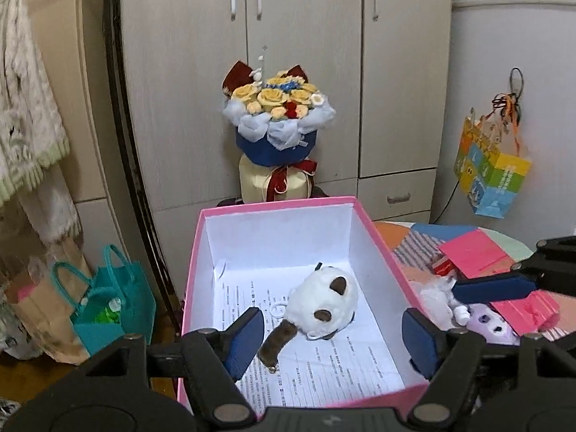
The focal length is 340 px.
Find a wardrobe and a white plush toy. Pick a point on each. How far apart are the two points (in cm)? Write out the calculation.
Wardrobe: at (307, 45), depth ~ 87.6 cm
White plush toy: at (323, 302), depth ~ 35.3 cm
Difference across the image ~ 62.0 cm
Depth difference = 87.6 - 35.3 = 52.3 cm
Straight-line distance = sqrt(difference across the image**2 + depth difference**2) = sqrt(62.0**2 + 52.3**2) = 81.1 cm
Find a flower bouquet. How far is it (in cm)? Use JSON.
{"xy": [279, 135], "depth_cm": 70.6}
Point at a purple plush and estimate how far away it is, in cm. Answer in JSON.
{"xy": [492, 325], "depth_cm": 35.8}
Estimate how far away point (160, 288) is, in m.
0.895
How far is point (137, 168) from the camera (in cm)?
93.0
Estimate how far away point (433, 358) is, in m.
0.101
